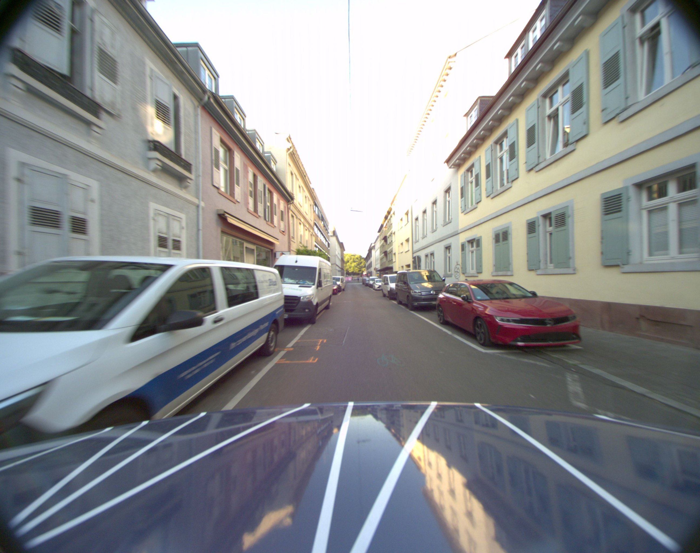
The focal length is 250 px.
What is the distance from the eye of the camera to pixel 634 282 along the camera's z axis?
541 centimetres

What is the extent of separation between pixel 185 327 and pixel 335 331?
5.53 m

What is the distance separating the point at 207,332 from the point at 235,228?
28.3 feet

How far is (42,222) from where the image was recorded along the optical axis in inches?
165

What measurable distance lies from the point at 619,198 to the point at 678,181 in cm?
86

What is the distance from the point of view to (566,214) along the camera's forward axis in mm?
7094

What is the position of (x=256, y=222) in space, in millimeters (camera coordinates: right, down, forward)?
(-5208, -3115, 13427)

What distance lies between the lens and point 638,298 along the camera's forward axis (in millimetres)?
5330

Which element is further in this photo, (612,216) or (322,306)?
(322,306)

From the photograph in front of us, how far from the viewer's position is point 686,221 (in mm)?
4803

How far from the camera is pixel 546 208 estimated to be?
7.83 meters

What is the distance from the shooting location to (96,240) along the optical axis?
5149 millimetres

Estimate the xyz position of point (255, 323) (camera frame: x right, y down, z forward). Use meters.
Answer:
(-1.65, 0.77, 4.21)

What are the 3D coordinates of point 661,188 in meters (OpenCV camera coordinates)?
(6.37, -1.87, 5.05)

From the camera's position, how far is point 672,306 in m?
4.76

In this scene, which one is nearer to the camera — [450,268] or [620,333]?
[620,333]

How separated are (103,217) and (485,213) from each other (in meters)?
13.3

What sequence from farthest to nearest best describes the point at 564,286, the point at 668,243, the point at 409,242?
the point at 409,242, the point at 564,286, the point at 668,243

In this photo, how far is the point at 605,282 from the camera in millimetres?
6048

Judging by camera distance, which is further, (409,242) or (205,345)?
(409,242)

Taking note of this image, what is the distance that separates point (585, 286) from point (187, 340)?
8.87 metres

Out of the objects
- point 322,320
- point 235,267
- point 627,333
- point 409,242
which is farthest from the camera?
point 409,242

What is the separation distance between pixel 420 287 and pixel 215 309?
32.0ft
